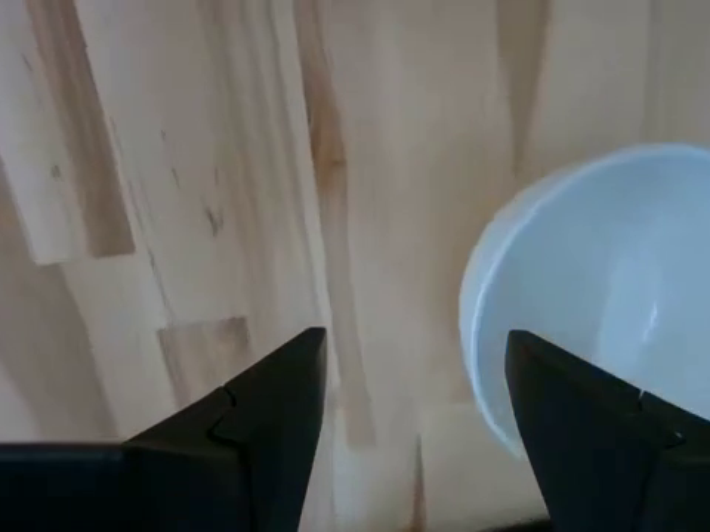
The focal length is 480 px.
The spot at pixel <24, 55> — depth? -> Roughly 20.4 centimeters.
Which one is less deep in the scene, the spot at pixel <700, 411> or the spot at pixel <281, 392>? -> the spot at pixel <281, 392>
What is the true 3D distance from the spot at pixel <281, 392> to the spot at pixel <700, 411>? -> Straight line: 23.7 centimeters.
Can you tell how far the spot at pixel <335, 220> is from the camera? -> About 24.4 centimeters.
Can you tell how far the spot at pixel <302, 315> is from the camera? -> Somewhere near 25.6 centimeters.
